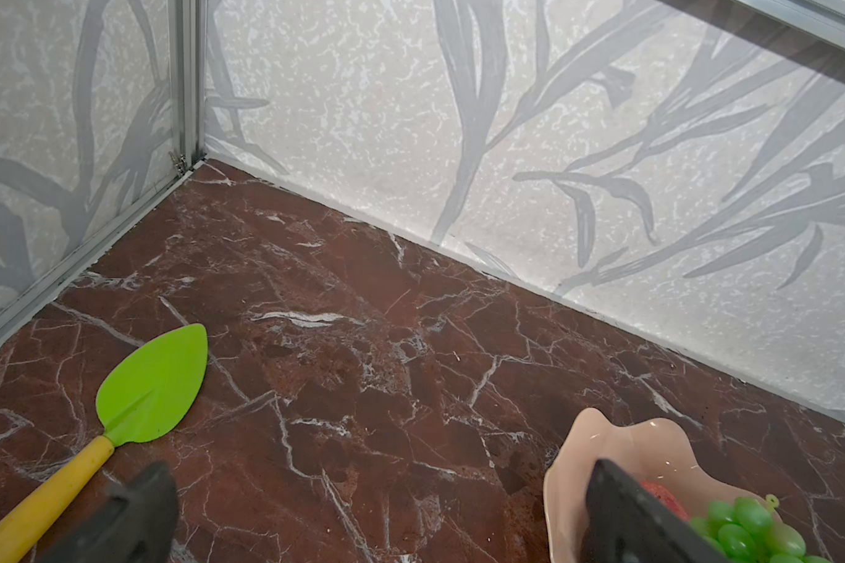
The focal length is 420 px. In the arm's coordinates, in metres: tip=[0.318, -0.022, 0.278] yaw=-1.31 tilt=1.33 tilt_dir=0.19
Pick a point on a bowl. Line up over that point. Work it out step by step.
Bowl: at (648, 446)
Going straight down, the gripper lands: below the picture
Error right in the picture: about 0.347 m
Error up in the picture: about 0.150 m
Picture right, in the arm's axes = (cos(yaw), sin(yaw)) = (cos(-1.31), sin(-1.31)) = (0.258, -0.966)
Picture up, in the arm's axes = (-sin(yaw), cos(yaw)) = (0.966, 0.258)
Move = error right * picture right + error up * picture up = 0.347 * (0.258, -0.966) + 0.150 * (0.966, 0.258) = (0.234, -0.297) m
Target = tip + move = (0.318, -0.022) + (0.234, -0.297) = (0.552, -0.319) m
Length of the move = sqrt(0.234^2 + (-0.297)^2) = 0.378 m
Lined up before moving (within 0.02 m)? 0.378 >= 0.02, so no
